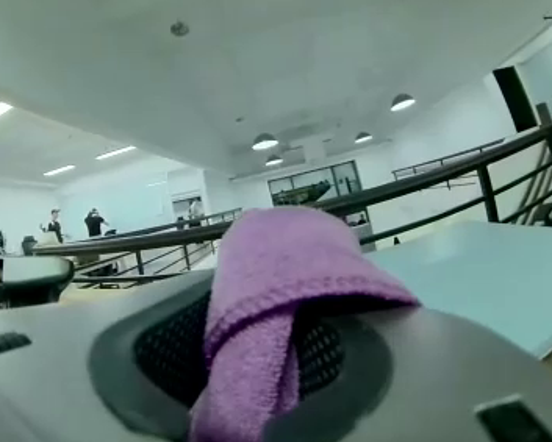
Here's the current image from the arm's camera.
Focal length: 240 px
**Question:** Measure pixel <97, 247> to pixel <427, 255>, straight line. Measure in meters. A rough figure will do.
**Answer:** About 1.73 m.

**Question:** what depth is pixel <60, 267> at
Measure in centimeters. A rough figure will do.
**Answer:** About 20 cm.

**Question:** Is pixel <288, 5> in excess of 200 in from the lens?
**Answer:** No.

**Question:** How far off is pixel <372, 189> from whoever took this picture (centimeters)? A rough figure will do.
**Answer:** About 113 cm.

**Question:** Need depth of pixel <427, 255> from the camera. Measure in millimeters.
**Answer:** About 858 mm.

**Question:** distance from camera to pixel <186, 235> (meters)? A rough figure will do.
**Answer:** About 1.20 m.

